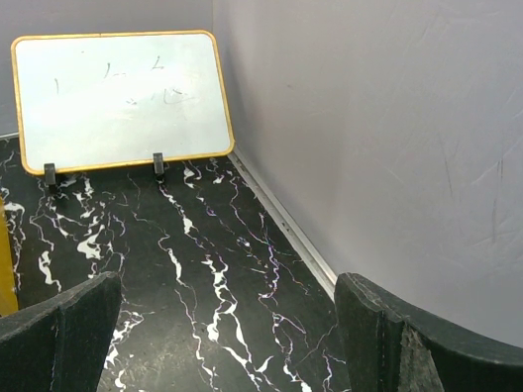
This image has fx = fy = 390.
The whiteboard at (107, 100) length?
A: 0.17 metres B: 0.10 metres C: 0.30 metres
C: 0.30 metres
